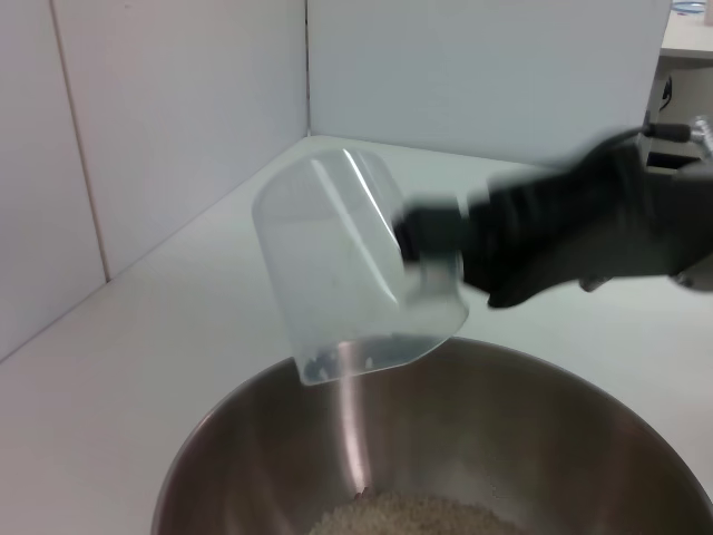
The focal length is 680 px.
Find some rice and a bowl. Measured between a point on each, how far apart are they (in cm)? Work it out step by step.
Rice: pixel (390, 513), depth ≈ 36.3 cm
Bowl: pixel (481, 424), depth ≈ 36.3 cm
Offset across the image ≈ 6.8 cm
Depth offset = 36.3 - 36.3 = 0.0 cm
Straight-line distance = sqrt(offset across the image^2 + depth offset^2) = sqrt(6.8^2 + 0.0^2) = 6.8 cm
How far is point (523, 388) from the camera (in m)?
0.349
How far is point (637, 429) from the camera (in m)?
0.306
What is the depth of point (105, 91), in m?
0.520
